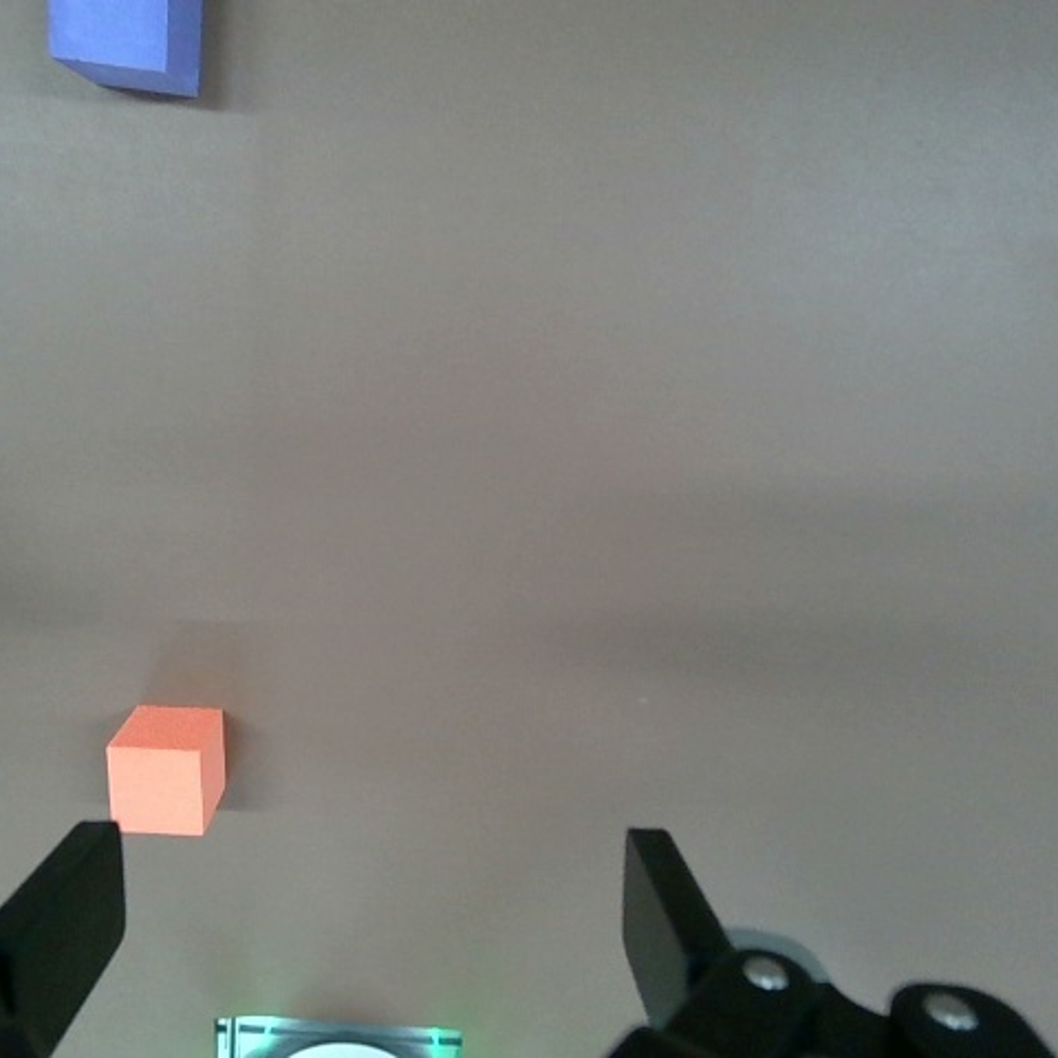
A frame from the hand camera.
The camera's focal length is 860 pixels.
For the blue block at (139, 45) versus the orange cube at (164, 754) in the camera frame, the vertical direction is up.
For it to be horizontally centred in the picture, the blue block at (139, 45) would have to travel to the right.
In order to be centred horizontally, the orange cube at (164, 754) would have to be shifted to the right.
